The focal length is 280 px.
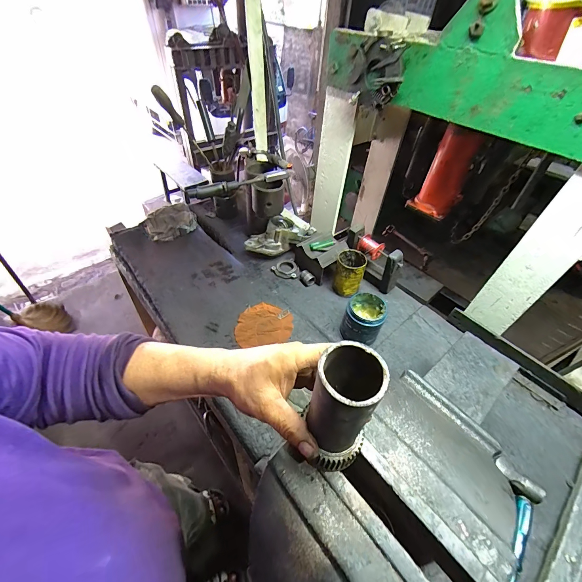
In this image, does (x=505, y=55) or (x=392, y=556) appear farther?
(x=505, y=55)

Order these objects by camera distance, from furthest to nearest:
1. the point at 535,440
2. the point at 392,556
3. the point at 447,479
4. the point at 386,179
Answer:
the point at 386,179, the point at 535,440, the point at 447,479, the point at 392,556

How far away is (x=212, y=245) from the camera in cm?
93.7

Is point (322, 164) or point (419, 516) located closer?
point (419, 516)

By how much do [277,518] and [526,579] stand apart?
460mm

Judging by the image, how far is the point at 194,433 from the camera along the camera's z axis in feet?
4.201

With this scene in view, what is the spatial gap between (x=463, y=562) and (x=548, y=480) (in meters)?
0.448

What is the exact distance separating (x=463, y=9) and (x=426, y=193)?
432mm

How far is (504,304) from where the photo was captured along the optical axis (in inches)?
28.91

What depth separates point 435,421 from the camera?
343mm

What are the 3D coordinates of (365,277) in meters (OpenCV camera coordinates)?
(0.216, -0.039, 0.823)

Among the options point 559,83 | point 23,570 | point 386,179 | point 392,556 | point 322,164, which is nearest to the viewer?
point 23,570

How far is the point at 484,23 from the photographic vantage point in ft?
1.736

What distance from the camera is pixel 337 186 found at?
39.97 inches

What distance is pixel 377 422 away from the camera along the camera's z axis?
0.311 metres

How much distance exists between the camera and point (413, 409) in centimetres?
34.7

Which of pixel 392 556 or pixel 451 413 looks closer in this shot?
pixel 392 556

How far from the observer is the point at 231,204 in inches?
39.53

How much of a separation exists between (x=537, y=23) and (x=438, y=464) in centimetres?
73.8

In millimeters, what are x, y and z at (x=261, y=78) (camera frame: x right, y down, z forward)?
(-84, -593, 791)

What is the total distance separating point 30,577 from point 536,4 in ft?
3.106

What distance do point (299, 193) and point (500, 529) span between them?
2.373m

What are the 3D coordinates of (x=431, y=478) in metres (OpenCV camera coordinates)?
(0.138, 0.183, 0.277)
